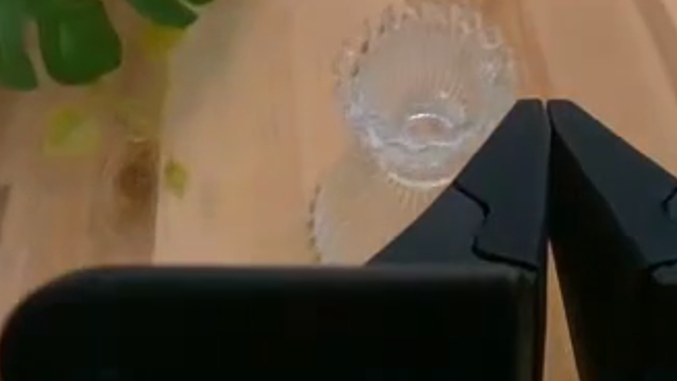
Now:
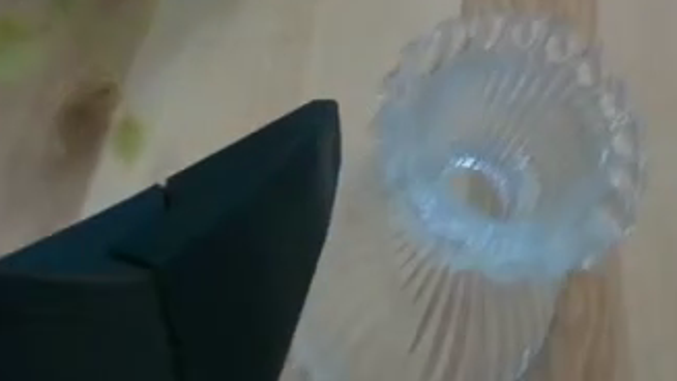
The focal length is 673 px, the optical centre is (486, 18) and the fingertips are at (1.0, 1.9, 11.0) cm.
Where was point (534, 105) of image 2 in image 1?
[442, 57]
